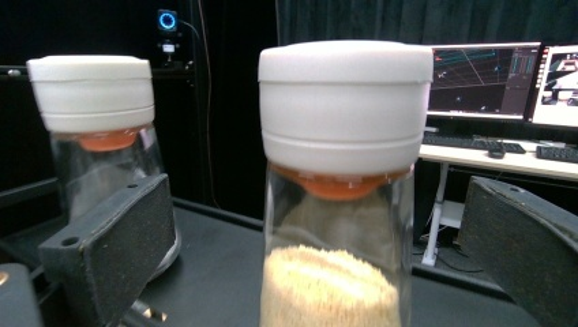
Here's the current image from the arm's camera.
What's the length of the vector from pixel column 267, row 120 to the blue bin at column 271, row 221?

can't see any blue bin

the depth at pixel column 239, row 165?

about 4.9 feet

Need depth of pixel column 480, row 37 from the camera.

about 6.0 feet

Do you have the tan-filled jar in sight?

yes

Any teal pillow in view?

no

